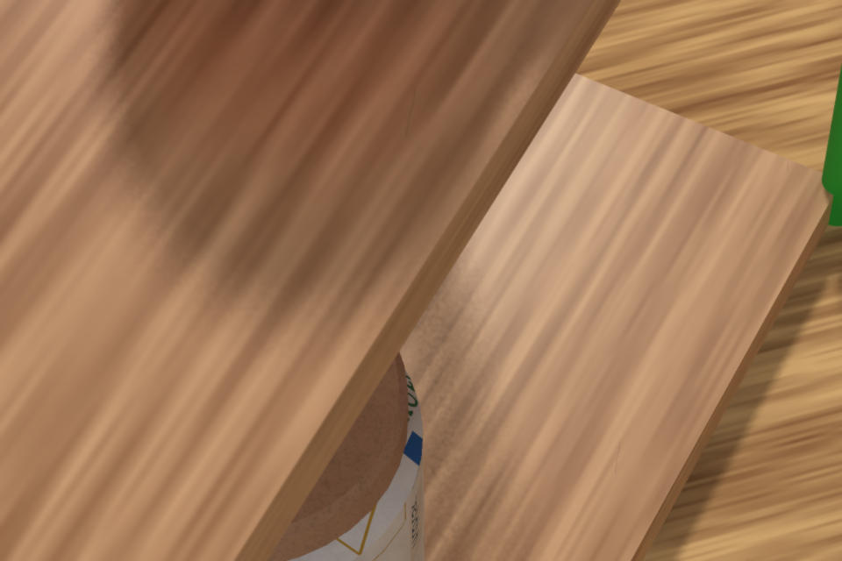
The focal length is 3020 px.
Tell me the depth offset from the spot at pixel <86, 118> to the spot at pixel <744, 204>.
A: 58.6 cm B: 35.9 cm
B
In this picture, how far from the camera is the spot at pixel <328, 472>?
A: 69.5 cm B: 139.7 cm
A
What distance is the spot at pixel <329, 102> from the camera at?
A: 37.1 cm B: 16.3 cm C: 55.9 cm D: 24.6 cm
C
